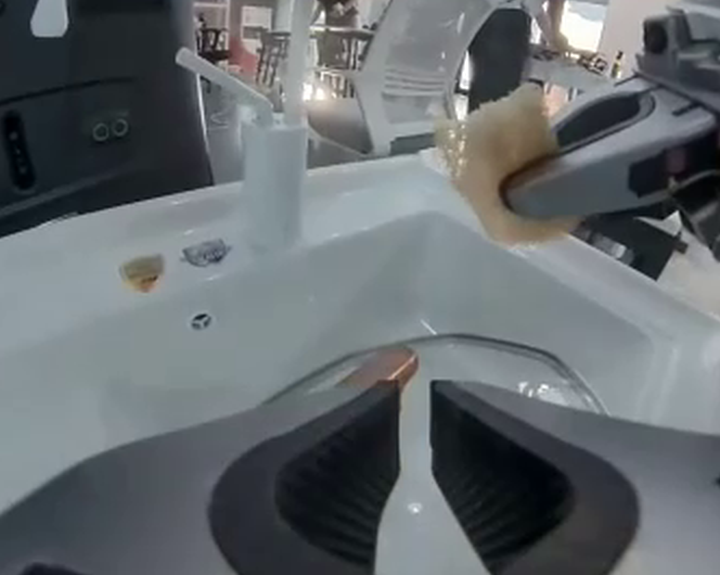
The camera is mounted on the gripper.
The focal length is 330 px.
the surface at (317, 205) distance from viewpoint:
365 millimeters
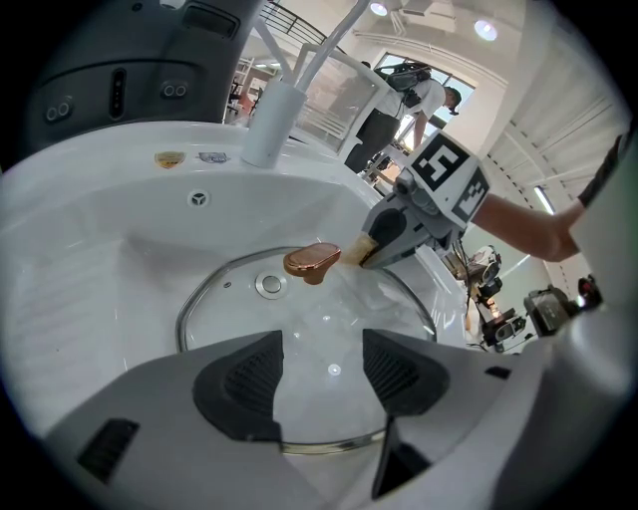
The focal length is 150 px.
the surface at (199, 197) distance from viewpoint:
148 millimeters
